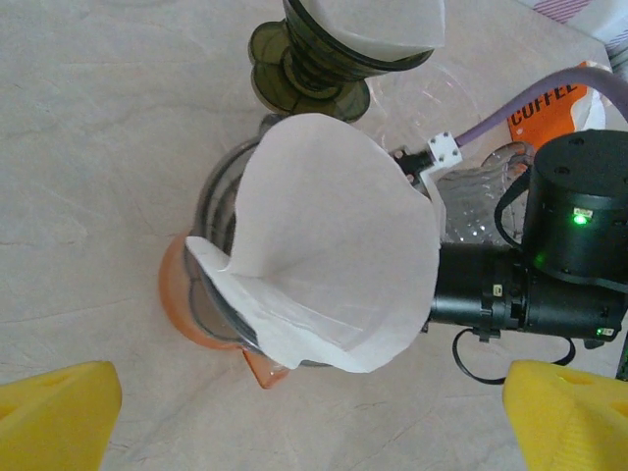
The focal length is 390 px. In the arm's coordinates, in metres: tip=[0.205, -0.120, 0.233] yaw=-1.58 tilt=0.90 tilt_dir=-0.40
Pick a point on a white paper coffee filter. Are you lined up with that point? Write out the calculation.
White paper coffee filter: at (324, 245)
Where the gripper would land if lowered straight down: (180, 381)
Gap right in the picture ≈ 0.029 m
Gap up in the picture ≈ 0.052 m
Picture right, in the arm's axes = (cos(yaw), sin(yaw)) = (cos(-1.58), sin(-1.58)) = (-0.009, -1.000)
Picture up, in the arm's axes = (-sin(yaw), cos(yaw)) = (1.000, -0.009)
Move = gap right × picture right + gap up × picture up = 0.029 × (-0.009, -1.000) + 0.052 × (1.000, -0.009) = (0.052, -0.029) m
Goal = tip + move = (0.205, -0.120) + (0.052, -0.029) = (0.257, -0.149) m
Length of the move = √(0.052² + (-0.029)²) = 0.060 m
Lined up (within 0.02 m)? 0.060 ≥ 0.02, so no
